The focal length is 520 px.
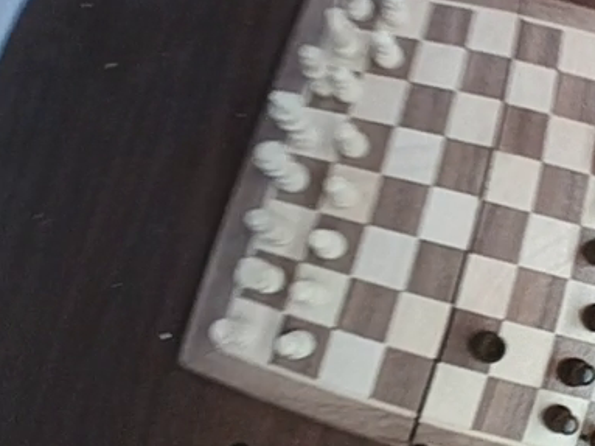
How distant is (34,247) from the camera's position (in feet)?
1.271

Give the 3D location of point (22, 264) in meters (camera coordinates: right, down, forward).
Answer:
(-0.224, 0.036, 0.388)

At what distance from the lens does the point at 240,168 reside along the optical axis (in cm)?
35.1

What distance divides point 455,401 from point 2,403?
0.347 m

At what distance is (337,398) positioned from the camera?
27.6 cm

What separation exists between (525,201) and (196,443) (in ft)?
0.827

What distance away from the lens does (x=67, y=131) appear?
403 millimetres

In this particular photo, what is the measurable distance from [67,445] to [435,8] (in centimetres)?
40.2

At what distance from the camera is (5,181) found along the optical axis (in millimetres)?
413

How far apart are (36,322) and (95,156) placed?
0.456 ft

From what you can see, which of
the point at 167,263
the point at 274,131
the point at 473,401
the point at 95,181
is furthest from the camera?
the point at 95,181

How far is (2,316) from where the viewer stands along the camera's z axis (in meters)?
0.384

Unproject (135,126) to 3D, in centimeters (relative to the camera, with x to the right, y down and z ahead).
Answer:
(-12.4, -7.3, 38.3)

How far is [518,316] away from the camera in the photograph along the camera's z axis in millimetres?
260

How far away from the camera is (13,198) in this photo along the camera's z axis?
0.406 m

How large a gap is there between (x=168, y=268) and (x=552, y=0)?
312 millimetres

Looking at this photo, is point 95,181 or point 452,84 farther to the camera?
point 95,181

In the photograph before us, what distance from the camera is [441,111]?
29.5cm

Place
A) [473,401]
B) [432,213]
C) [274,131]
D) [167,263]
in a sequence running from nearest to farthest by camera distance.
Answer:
[473,401], [432,213], [274,131], [167,263]

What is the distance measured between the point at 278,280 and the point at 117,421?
0.538 ft

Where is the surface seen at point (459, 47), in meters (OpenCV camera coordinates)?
(0.100, -0.108, 0.300)

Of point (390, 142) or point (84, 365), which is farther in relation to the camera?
point (84, 365)
